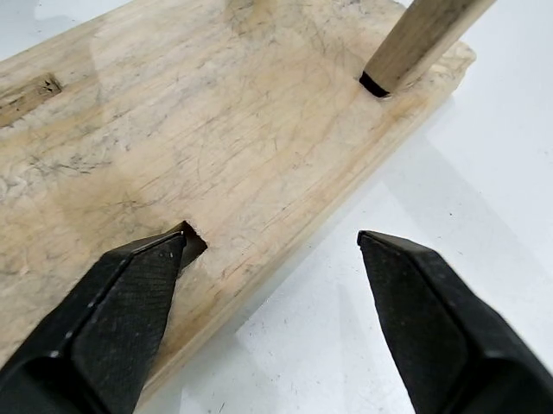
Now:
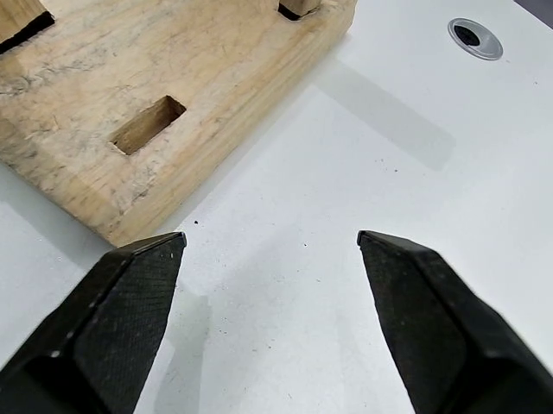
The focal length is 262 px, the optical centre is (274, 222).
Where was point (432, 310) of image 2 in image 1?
on the gripper
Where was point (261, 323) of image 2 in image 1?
hidden
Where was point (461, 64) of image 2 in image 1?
out of view
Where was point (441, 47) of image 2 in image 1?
out of view
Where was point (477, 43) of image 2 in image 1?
out of view
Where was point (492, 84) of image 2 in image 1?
out of view
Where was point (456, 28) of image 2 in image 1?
out of view
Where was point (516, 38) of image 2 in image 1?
out of view
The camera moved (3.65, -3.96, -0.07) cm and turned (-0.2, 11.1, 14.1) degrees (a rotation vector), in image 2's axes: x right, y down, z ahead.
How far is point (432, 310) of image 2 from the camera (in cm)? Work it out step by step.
In image 1: it moves with the camera, so can't triangulate
Depth ≈ 5.8 cm
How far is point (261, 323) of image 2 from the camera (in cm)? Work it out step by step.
In image 1: hidden, so can't triangulate
Depth ≈ 12.5 cm
